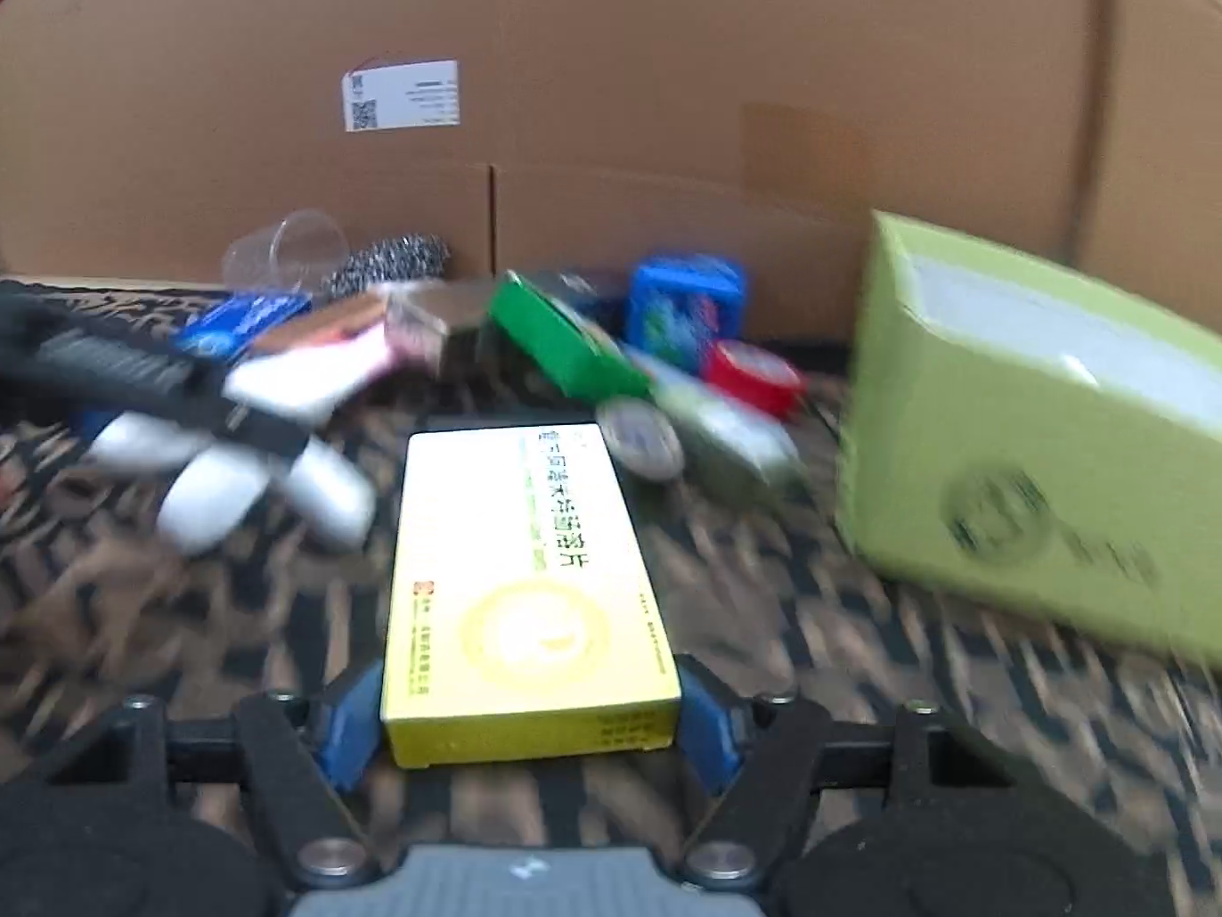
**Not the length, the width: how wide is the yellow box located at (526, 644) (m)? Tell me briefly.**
roughly 0.056 metres

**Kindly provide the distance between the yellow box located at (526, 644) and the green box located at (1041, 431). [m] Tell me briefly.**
Somewhere around 0.157 metres.

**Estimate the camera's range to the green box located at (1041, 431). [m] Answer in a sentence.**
The camera is 0.146 metres from the green box located at (1041, 431).

